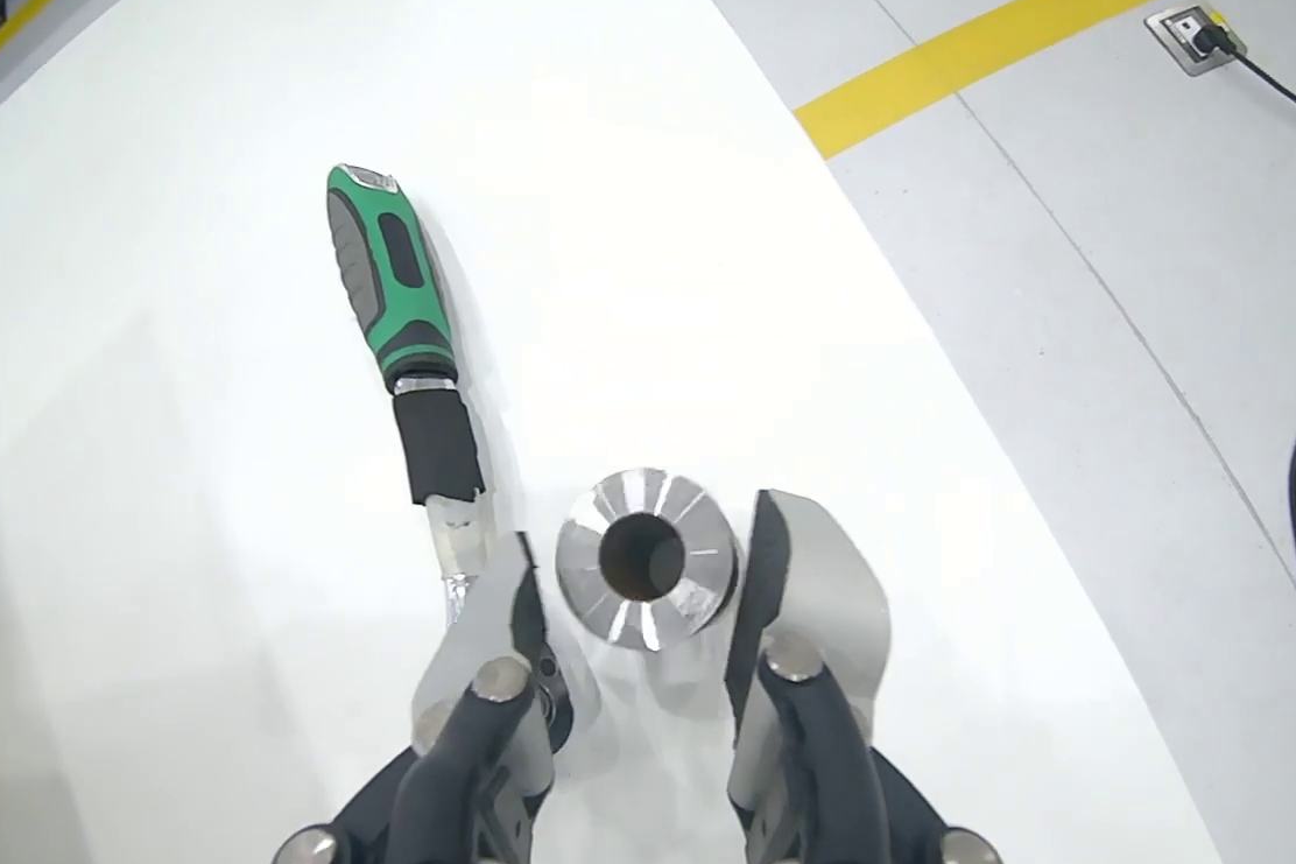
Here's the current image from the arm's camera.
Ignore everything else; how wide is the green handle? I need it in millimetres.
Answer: 28 millimeters
